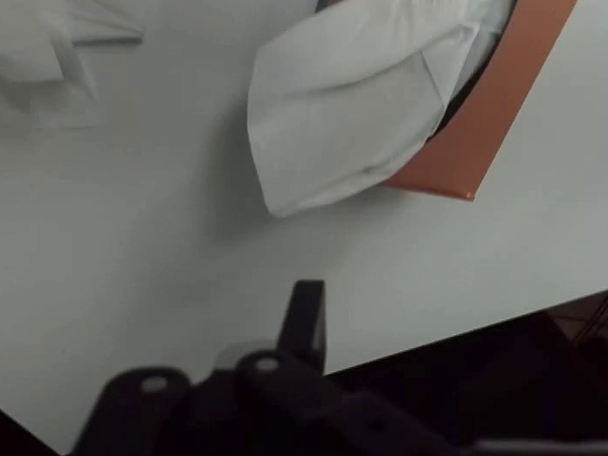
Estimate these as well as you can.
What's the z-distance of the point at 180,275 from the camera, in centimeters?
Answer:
I'd estimate 62.1 cm.
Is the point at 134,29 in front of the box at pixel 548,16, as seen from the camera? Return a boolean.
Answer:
False
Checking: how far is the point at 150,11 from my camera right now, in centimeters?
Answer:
Approximately 45.3 cm.
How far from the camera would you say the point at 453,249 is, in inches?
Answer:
About 24.8 in.
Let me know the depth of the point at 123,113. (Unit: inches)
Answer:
19.8 in.
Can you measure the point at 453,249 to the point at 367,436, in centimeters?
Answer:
The distance is about 56.2 cm.
